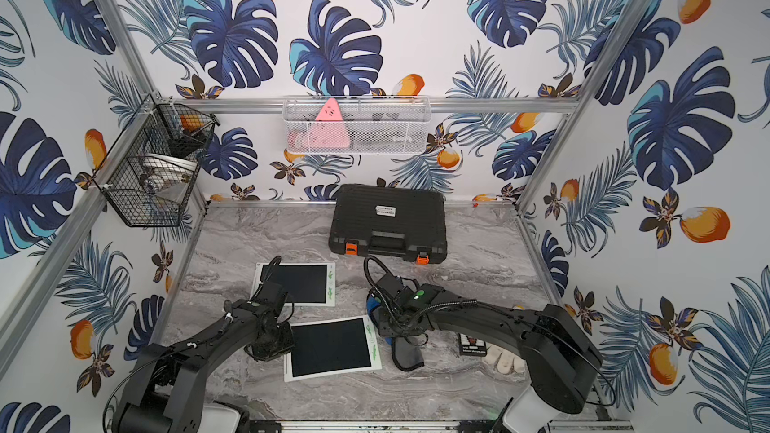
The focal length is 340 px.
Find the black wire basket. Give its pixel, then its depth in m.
(150, 177), 0.849 m
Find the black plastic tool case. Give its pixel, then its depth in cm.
(378, 220), 110.9 cm
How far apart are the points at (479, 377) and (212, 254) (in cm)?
86.9
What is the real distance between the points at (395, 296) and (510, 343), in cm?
24.6
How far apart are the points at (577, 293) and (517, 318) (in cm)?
64.0
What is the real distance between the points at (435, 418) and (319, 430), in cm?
27.5
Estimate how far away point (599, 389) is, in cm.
88.3
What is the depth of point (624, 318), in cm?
80.4
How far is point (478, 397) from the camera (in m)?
0.83
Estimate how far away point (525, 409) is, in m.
0.58
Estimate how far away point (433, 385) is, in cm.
84.4
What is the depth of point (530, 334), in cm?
47.7
